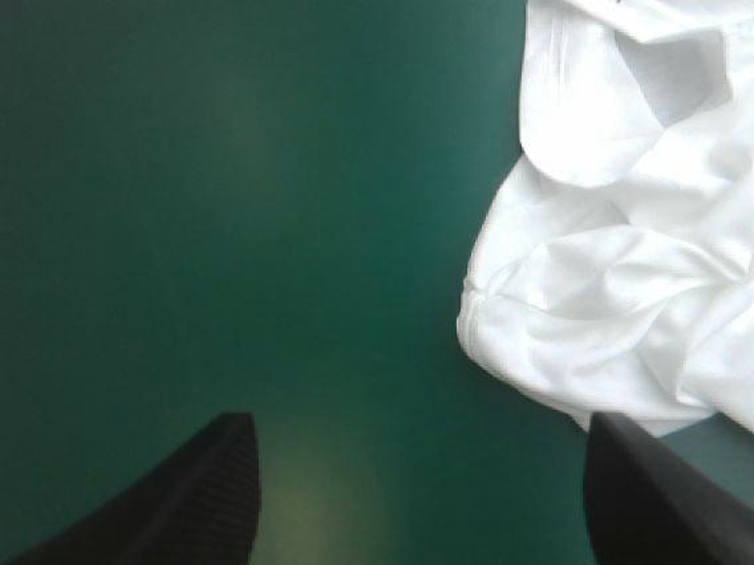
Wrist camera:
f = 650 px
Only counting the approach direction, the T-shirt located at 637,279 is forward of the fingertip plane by 18.1 centimeters.
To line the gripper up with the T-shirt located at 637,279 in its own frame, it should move 10.0 centimeters to the right and 3.2 centimeters down.
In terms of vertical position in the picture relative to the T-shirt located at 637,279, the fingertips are further down.
